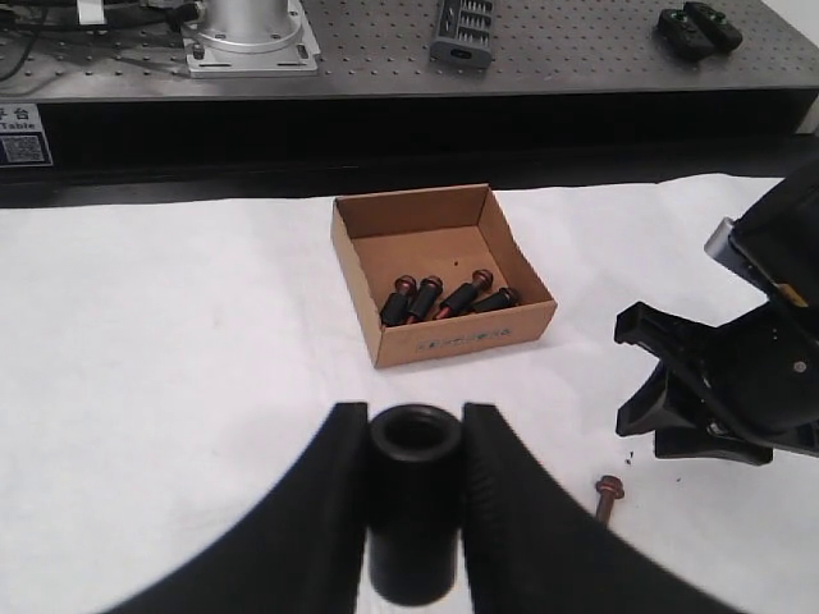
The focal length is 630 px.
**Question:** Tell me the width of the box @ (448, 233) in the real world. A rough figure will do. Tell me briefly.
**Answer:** 6 in or so.

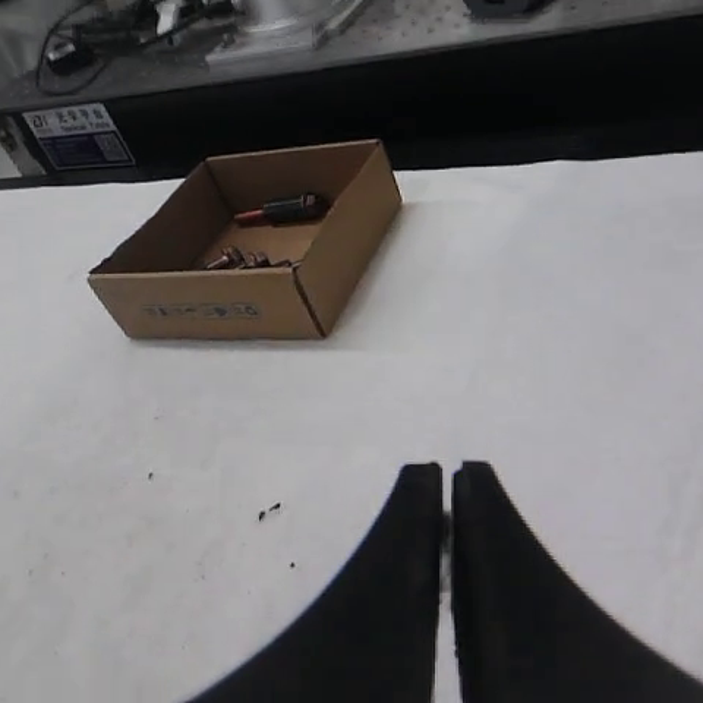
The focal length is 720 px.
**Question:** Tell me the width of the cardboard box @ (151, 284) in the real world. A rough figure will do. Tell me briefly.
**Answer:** 7 in or so.

